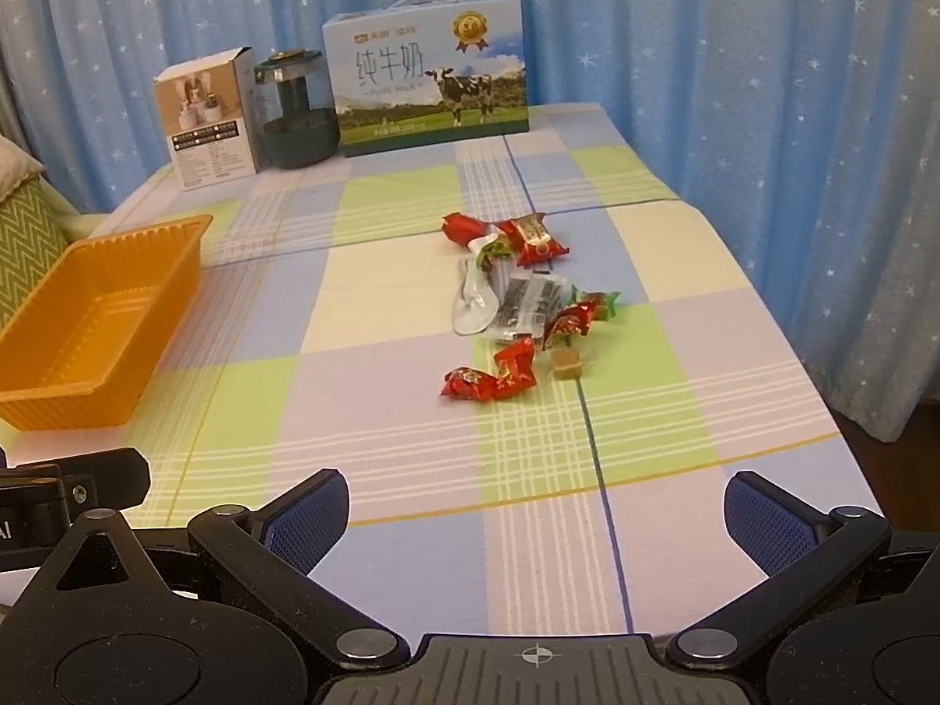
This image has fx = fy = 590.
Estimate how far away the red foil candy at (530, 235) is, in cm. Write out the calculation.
True size: about 4.9 cm
Edges: (520, 216), (545, 261)
Size in the image = sqrt((545 - 520)^2 + (261 - 216)^2) = 51 px
Distance from the camera = focal length * true size / size in the image = 590 * 4.9 / 51 = 56.7 cm
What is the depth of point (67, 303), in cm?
49.5
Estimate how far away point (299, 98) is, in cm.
75.0
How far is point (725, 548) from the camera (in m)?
0.304
